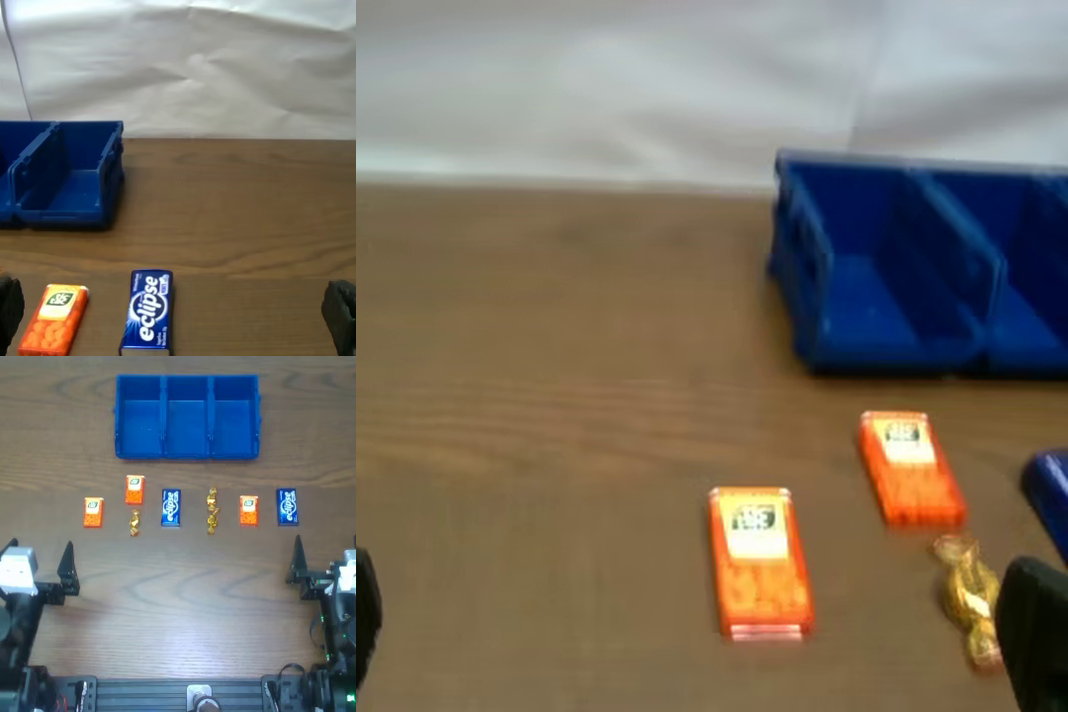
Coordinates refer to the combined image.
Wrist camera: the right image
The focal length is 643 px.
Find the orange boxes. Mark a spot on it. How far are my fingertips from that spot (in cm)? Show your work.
Where the fingertips would meet: pixel (675, 595), depth ≈ 9.6 cm
Orange boxes: pixel (762, 564), depth ≈ 27.3 cm
Forward = object depth − fingertip depth = 27.3 − 9.6 = 17.7 cm
Right of the fingertips ≈ 3.7 cm
Down from the fingertips ≈ 5.2 cm
Total distance = √(forward² + right² + down²) = √(17.7² + 3.7² + 5.2²) = 18.8 cm
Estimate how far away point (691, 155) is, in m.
0.58
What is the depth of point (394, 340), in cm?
39.2
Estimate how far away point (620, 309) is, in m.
0.43
